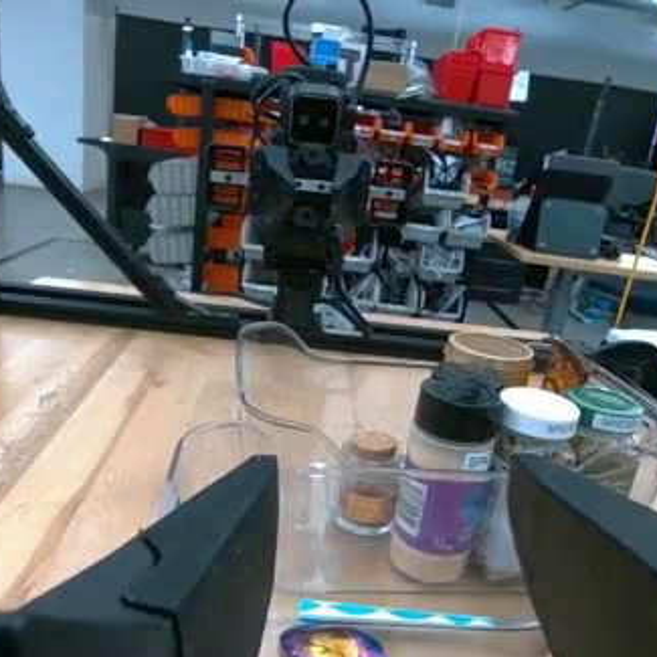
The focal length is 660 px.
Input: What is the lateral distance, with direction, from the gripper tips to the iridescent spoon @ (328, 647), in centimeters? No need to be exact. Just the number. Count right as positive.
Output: -1
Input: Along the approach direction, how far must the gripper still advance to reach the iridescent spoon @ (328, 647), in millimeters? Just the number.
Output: 139
